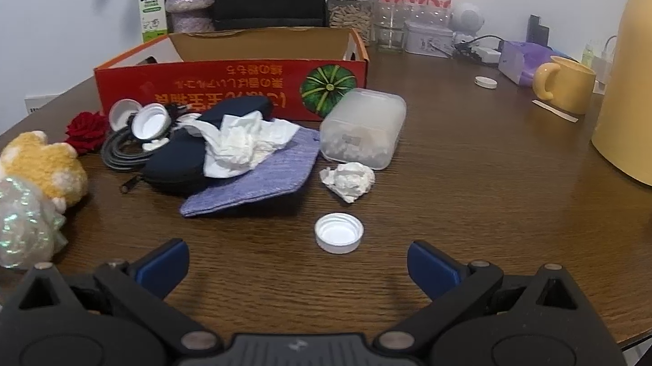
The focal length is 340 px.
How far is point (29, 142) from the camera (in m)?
0.224
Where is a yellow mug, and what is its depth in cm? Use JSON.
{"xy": [566, 85], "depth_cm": 41.1}
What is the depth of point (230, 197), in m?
0.215
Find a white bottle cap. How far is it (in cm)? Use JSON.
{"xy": [338, 233], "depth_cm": 20.7}
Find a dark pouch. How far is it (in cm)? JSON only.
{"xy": [191, 153], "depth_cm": 24.7}
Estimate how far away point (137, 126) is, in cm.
31.8
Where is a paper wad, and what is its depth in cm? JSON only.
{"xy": [349, 181], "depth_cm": 24.1}
